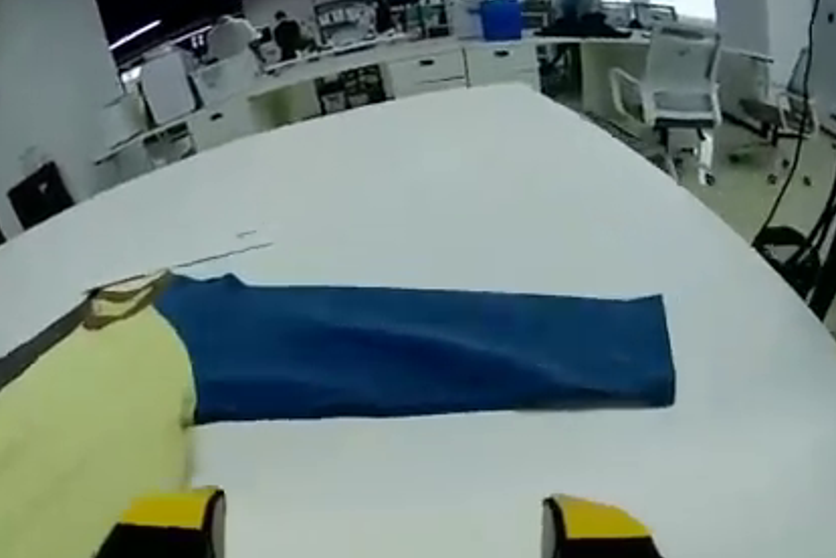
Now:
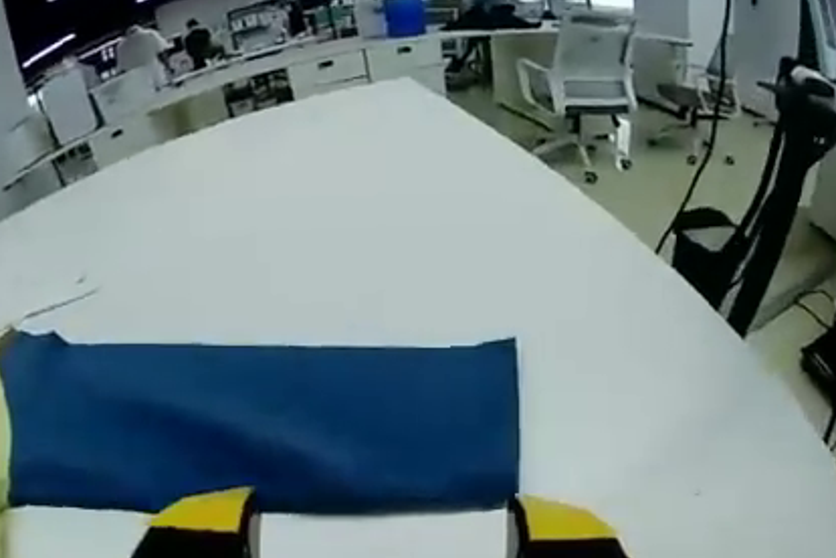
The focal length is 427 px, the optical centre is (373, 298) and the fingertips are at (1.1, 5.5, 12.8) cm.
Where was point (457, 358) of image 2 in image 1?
[614, 308]
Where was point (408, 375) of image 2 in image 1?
[579, 317]
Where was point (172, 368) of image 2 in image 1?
[366, 306]
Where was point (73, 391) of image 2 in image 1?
[259, 324]
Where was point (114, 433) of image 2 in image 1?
[316, 357]
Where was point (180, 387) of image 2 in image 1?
[378, 320]
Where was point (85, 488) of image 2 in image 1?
[292, 403]
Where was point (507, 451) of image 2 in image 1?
[666, 378]
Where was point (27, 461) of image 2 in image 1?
[216, 382]
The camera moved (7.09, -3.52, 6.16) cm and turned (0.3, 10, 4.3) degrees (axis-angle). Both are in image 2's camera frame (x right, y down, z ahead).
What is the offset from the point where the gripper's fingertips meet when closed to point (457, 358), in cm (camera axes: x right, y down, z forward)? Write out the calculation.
Match in image 1: (614, 308)
Lens distortion: too large to triangulate
Depth ~ 22.0 cm
Right of the camera = (x - centre x) * depth / focal length = (457 - 373) * 22.0 / 427 = 4.3 cm
Down from the camera = (y - centre y) * depth / focal length = (358 - 298) * 22.0 / 427 = 3.1 cm
Offset = (right, down, depth) - fingertips = (4.3, 3.1, 22.0) - (1.1, 5.5, 12.8) = (3.2, -2.4, 9.2) cm
If I closed now, would that point be between the fingertips? no
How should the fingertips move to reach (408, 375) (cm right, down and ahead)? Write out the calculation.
Match in image 1: (579, 317)
Lens distortion: too large to triangulate
Depth ~ 21.7 cm
Right of the camera = (x - centre x) * depth / focal length = (408 - 373) * 21.7 / 427 = 1.8 cm
Down from the camera = (y - centre y) * depth / focal length = (375 - 298) * 21.7 / 427 = 3.9 cm
Offset = (right, down, depth) - fingertips = (1.8, 3.9, 21.7) - (1.1, 5.5, 12.8) = (0.7, -1.6, 8.9) cm
If I closed now, would that point be between the fingertips? no
